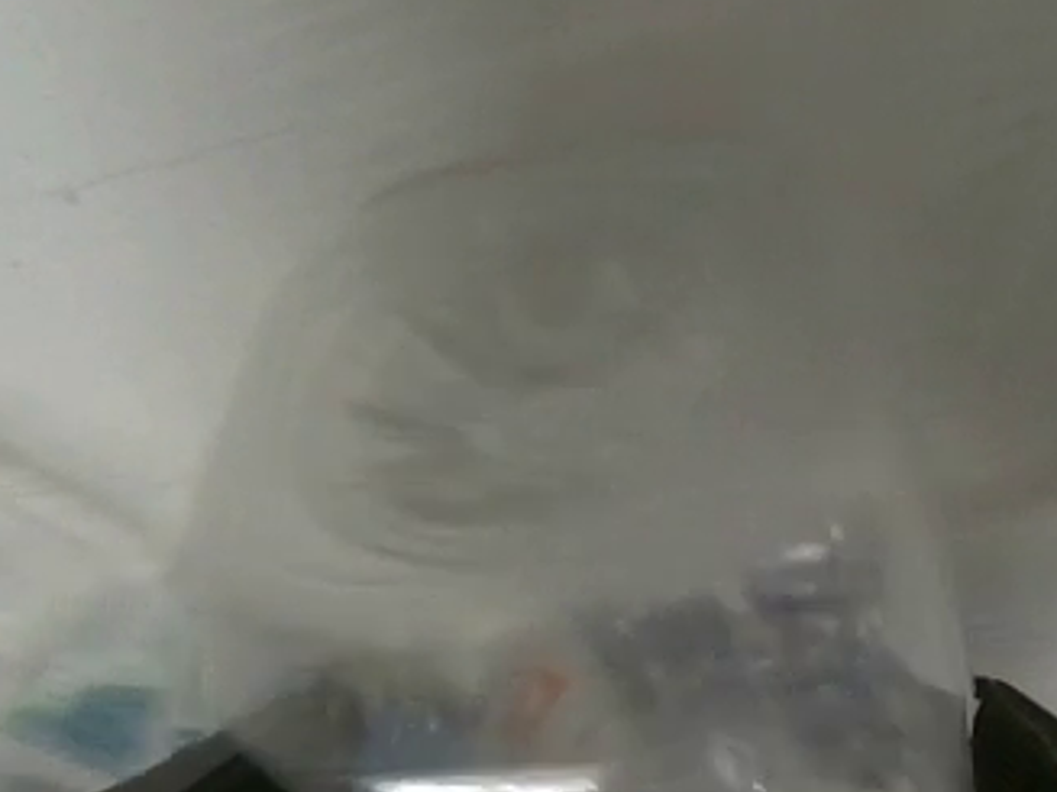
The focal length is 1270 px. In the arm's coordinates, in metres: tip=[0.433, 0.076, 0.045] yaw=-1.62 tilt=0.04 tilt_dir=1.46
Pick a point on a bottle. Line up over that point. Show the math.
Bottle: at (560, 492)
Spot straight below the gripper: (661, 703)
Offset right in the picture ≈ -0.011 m
Offset up in the picture ≈ 0.023 m
Picture right, in the arm's axes = (cos(yaw), sin(yaw)) = (cos(-1.62), sin(-1.62)) = (-0.049, -0.999)
Picture up, in the arm's axes = (-sin(yaw), cos(yaw)) = (0.999, -0.049)
Move = offset right · picture right + offset up · picture up = -0.011 · (-0.049, -0.999) + 0.023 · (0.999, -0.049) = (0.024, 0.010) m
Goal = tip + move = (0.433, 0.076) + (0.024, 0.010) = (0.457, 0.086) m
Distance to move = √(0.024² + 0.010²) = 0.026 m
Lined up already (within 0.02 m)? 0.026 ≥ 0.02, so no
